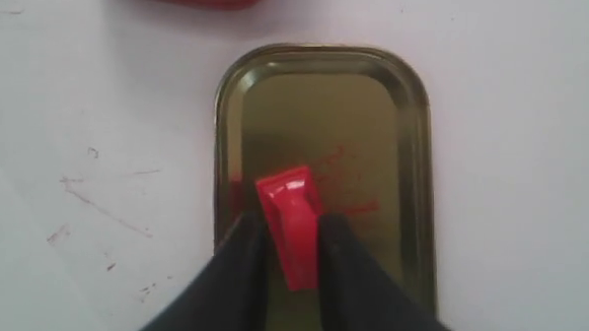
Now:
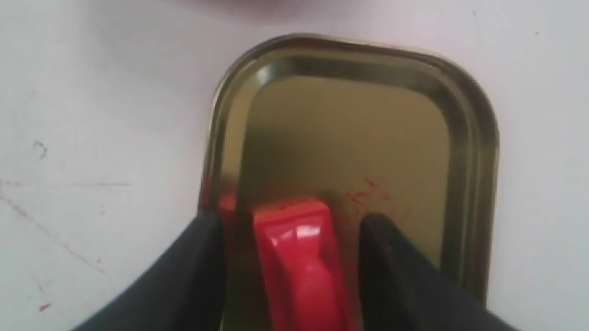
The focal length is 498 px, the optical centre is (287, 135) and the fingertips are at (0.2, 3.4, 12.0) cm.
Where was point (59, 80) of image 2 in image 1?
[99, 100]
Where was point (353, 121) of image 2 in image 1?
[319, 104]
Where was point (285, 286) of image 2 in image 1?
[281, 221]
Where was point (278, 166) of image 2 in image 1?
[268, 145]
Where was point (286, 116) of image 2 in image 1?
[269, 107]
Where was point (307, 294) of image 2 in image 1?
[296, 223]
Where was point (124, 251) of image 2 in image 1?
[164, 220]
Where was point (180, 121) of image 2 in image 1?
[191, 120]
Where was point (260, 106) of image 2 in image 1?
[249, 102]
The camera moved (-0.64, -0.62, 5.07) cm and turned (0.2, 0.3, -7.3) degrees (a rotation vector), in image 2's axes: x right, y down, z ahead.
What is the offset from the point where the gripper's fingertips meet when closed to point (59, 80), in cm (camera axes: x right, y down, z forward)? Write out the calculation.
In image 1: (99, 100)
Lens distortion: small
Without the rotation = (99, 100) rotated by (-0.2, -0.3, 7.3) degrees = (102, 78)
Parallax in x = 102 − 59 = 43 px
Pixels from centre = 102 − 287 = -185 px
Depth = (focal length × move right − pixels from centre × move ahead) / parallax = (498 × (-0.64) − (-185) × 5.07) / 43 = (-318.72 − (-937.95)) / 43 = 619.23 / 43 = 14.4 cm
Right of the camera = (x − centre x) × depth / focal length = (59 − 287) × 14.4 / 498 = -6.6 cm
Down from the camera = (y − centre y) × depth / focal length = (80 − 135) × 14.4 / 498 = -1.6 cm
From the fingertips = (right, down, depth) − fingertips = (-6.6, -1.6, 14.4) − (0.2, 3.4, 12.0) = (-6.8, -5.0, 2.4) cm
If I closed now, would that point be between the fingertips? no
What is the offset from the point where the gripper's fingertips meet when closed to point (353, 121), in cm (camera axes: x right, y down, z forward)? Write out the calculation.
In image 1: (319, 104)
Lens distortion: small
Without the rotation = (319, 104) rotated by (-0.2, -0.3, 7.3) degrees = (320, 110)
Parallax in x = 320 − 353 = -33 px
Pixels from centre = 320 − 287 = 33 px
Depth = (focal length × move right − pixels from centre × move ahead) / parallax = (498 × (-0.64) − 33 × 5.07) / (-33) = (-318.72 − 167.31) / (-33) = -486.03 / (-33) = 14.7 cm
Right of the camera = (x − centre x) × depth / focal length = (353 − 287) × 14.7 / 498 = 1.9 cm
Down from the camera = (y − centre y) × depth / focal length = (121 − 135) × 14.7 / 498 = -0.4 cm
From the fingertips = (right, down, depth) − fingertips = (1.9, -0.4, 14.7) − (0.2, 3.4, 12.0) = (1.7, -3.8, 2.7) cm
If I closed now, would that point be between the fingertips? no
